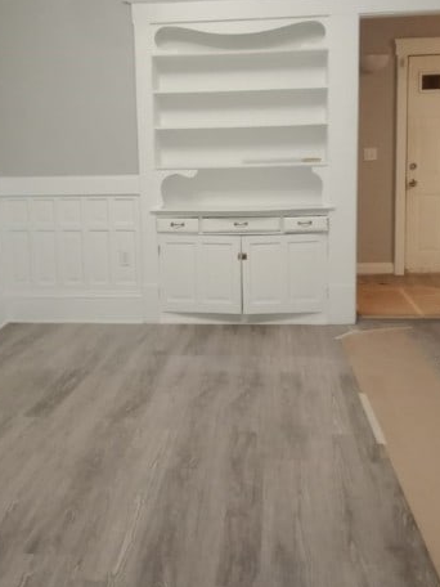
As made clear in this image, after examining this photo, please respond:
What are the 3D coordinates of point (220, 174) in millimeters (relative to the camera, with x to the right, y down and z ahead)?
(4, -924, 5225)

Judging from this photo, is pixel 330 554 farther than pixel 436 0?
No

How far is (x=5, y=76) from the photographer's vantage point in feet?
16.2

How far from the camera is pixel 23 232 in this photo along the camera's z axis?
517cm

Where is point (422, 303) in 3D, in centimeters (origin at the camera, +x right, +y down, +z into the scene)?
(166, 7, 567)

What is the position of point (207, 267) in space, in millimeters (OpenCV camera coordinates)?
(-92, -198, 5026)

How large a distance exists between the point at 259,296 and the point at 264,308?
0.09 m

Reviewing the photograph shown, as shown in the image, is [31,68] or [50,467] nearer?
[50,467]

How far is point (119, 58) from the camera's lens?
485cm

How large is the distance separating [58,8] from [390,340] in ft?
11.0

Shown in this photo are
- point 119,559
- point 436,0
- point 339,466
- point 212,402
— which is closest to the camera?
point 119,559

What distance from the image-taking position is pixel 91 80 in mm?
4893

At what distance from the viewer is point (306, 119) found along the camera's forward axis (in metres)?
5.01

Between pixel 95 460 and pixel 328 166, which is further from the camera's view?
pixel 328 166

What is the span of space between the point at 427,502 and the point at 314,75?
11.1 ft

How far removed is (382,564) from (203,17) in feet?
12.6

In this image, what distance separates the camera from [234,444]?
308 cm

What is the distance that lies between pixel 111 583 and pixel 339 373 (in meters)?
2.16

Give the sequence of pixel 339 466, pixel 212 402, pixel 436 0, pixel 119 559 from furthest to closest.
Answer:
pixel 436 0, pixel 212 402, pixel 339 466, pixel 119 559

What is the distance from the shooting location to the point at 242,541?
2342mm

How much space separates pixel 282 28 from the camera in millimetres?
4937

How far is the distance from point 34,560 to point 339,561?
3.21 feet

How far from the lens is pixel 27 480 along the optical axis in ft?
9.07
